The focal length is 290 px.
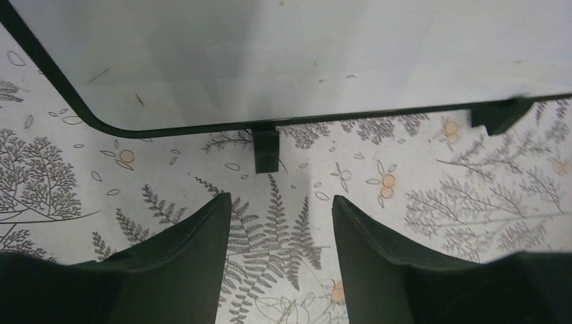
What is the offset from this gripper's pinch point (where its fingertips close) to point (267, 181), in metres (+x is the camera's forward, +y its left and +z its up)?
(0.028, 0.010, 0.008)

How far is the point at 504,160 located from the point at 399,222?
9.7cm

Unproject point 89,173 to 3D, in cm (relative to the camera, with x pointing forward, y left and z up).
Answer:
(15.6, 10.8, -0.5)

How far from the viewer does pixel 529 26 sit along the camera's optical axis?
0.409 ft

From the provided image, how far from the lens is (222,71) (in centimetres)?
11.5

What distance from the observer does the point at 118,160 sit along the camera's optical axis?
15.9 cm

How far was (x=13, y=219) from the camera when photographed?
150 mm

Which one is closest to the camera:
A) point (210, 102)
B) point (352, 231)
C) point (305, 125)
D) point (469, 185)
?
point (352, 231)

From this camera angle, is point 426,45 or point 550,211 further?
point 550,211

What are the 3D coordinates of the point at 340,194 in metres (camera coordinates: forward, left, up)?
(0.189, -0.035, -0.019)

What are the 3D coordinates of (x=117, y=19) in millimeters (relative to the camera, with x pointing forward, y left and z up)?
(89, 53, 45)

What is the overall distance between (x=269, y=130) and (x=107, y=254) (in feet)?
0.38

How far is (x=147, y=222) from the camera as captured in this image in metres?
0.17

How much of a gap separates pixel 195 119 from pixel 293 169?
2.71 inches

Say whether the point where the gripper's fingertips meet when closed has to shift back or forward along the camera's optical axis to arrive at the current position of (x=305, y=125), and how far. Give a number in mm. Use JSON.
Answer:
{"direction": "forward", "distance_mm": 31}

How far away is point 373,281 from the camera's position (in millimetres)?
81

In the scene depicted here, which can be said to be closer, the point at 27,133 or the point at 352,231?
the point at 352,231

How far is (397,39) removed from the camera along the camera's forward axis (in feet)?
0.38

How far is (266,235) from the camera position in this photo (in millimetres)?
180

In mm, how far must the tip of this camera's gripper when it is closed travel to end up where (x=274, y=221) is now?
36

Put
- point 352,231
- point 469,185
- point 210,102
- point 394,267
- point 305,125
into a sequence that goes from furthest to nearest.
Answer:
point 469,185 > point 305,125 > point 210,102 > point 352,231 > point 394,267

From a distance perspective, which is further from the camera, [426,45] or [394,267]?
[426,45]

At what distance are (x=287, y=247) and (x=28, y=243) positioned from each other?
0.14 m

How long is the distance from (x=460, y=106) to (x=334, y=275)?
0.13 metres

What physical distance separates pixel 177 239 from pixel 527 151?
25.7cm

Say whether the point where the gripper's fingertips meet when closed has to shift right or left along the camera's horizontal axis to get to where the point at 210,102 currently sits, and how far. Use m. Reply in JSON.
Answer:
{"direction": "left", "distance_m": 0.032}

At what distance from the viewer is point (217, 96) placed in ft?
0.41
